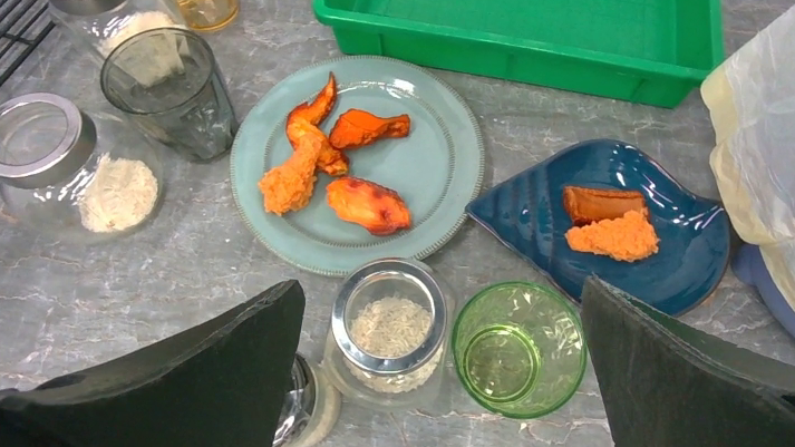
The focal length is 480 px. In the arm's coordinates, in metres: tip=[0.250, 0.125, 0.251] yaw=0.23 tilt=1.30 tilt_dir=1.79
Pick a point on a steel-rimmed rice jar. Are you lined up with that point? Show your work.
Steel-rimmed rice jar: at (393, 308)
Going straight down, the gripper lands at: (435, 378)
Offset right in the picture ≈ -0.026 m
Offset up in the picture ≈ 0.031 m
Picture right, in the arm's axes = (cos(yaw), sin(yaw)) = (cos(0.23), sin(0.23)) = (0.974, 0.228)
Picture up, in the arm's axes = (-sin(yaw), cos(yaw)) = (-0.228, 0.974)
Move = offset right · picture right + offset up · picture up = -0.026 · (0.974, 0.228) + 0.031 · (-0.228, 0.974) = (-0.032, 0.024) m
New position = tip + move = (0.250, 0.125) + (-0.032, 0.024) = (0.218, 0.149) m
Distance to move = √((-0.032)² + 0.024²) = 0.040 m
Lined up (within 0.02 m)? 0.040 ≥ 0.02, so no
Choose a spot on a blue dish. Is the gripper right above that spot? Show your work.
Blue dish: at (671, 280)
Going straight down, the gripper lands at: (435, 378)
Offset right in the picture ≈ 0.189 m
Offset up in the picture ≈ 0.075 m
Picture right, in the arm's axes = (cos(yaw), sin(yaw)) = (cos(0.23), sin(0.23)) = (0.974, 0.228)
Picture up, in the arm's axes = (-sin(yaw), cos(yaw)) = (-0.228, 0.974)
Move = offset right · picture right + offset up · picture up = 0.189 · (0.974, 0.228) + 0.075 · (-0.228, 0.974) = (0.167, 0.116) m
New position = tip + move = (0.250, 0.125) + (0.167, 0.116) = (0.417, 0.241) m
Distance to move = √(0.167² + 0.116²) = 0.203 m
Lined up (within 0.02 m)? 0.203 ≥ 0.02, so no
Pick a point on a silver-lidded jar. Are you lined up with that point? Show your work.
Silver-lidded jar: at (70, 163)
Going straight down, the gripper lands at: (435, 378)
Offset right in the picture ≈ -0.248 m
Offset up in the picture ≈ 0.130 m
Picture right, in the arm's axes = (cos(yaw), sin(yaw)) = (cos(0.23), sin(0.23)) = (0.974, 0.228)
Picture up, in the arm's axes = (-sin(yaw), cos(yaw)) = (-0.228, 0.974)
Move = offset right · picture right + offset up · picture up = -0.248 · (0.974, 0.228) + 0.130 · (-0.228, 0.974) = (-0.271, 0.070) m
New position = tip + move = (0.250, 0.125) + (-0.271, 0.070) = (-0.021, 0.195) m
Distance to move = √((-0.271)² + 0.070²) = 0.280 m
Lined up (within 0.02 m)? 0.280 ≥ 0.02, so no
